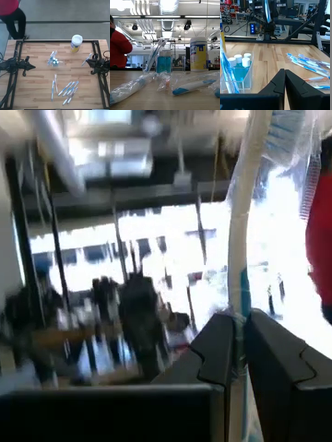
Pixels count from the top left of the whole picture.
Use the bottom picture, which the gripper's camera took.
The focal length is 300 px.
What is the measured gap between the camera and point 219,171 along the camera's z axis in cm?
410.4

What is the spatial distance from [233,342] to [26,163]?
12.810ft

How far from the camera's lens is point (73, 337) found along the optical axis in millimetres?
1696

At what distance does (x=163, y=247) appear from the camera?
4.04 metres

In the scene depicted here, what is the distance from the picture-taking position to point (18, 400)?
3.7cm

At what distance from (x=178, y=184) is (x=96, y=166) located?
1.05 meters

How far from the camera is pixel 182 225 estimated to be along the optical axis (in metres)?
4.06

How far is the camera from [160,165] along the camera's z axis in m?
4.06

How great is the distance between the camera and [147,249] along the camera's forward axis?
4026 mm

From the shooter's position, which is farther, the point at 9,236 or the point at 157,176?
the point at 157,176

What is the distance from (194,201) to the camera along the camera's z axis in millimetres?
4070

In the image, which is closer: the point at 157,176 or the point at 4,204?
the point at 4,204

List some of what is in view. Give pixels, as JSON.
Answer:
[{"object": "wrapped toothbrush", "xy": [238, 230]}]

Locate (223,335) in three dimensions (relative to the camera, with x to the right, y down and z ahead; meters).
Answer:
(0.016, 0.016, 0.080)

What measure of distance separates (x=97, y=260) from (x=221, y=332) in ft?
13.08

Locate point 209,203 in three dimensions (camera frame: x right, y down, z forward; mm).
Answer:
(613, -997, 4070)

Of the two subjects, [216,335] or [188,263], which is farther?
[188,263]

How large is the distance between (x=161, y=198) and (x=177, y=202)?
224 millimetres
